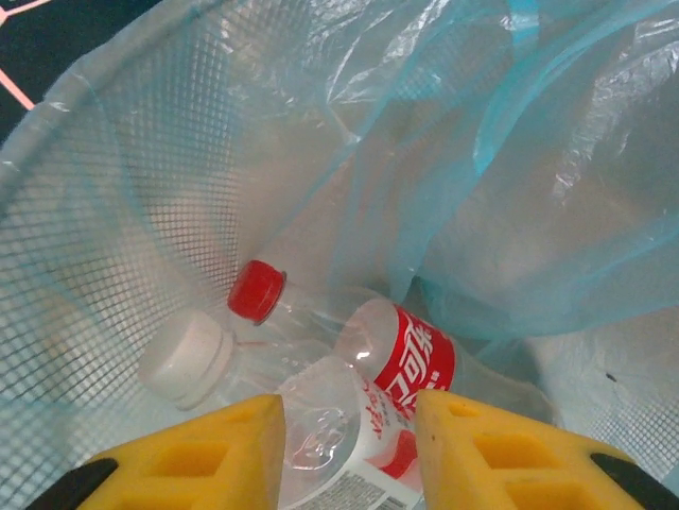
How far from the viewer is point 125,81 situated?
12.2 centimetres

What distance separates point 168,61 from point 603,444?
145mm

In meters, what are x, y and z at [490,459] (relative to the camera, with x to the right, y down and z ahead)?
(0.026, 0.034, 0.070)

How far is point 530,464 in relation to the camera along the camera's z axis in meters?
0.069

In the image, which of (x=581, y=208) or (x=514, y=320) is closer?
(x=581, y=208)

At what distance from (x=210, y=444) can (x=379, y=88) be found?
6.21 inches

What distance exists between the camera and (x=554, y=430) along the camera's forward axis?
0.069m

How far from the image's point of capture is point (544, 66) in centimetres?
16.8

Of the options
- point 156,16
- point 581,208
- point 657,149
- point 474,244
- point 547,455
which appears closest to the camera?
point 547,455

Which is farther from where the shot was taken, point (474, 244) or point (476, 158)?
point (474, 244)

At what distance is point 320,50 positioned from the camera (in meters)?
0.160

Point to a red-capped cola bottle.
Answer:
[398,356]

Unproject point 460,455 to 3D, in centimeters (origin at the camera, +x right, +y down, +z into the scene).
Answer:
(1.8, 3.0, 6.3)

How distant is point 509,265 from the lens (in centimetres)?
21.4

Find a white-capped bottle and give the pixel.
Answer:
(196, 360)

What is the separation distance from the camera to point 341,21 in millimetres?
156

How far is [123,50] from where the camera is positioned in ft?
0.389

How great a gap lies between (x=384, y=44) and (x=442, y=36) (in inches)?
0.97

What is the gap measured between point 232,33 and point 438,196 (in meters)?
0.120
